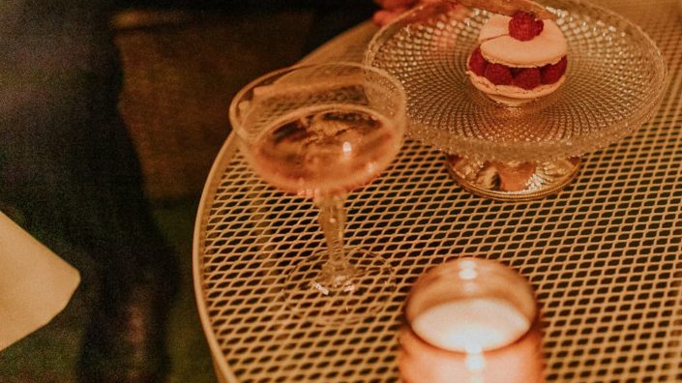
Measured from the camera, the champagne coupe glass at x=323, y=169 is 68.2 cm away.
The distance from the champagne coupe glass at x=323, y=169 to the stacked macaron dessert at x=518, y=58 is 18.0 cm.
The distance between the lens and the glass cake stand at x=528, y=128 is 80.1 cm.
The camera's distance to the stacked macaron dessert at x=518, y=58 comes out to 80.9 cm.
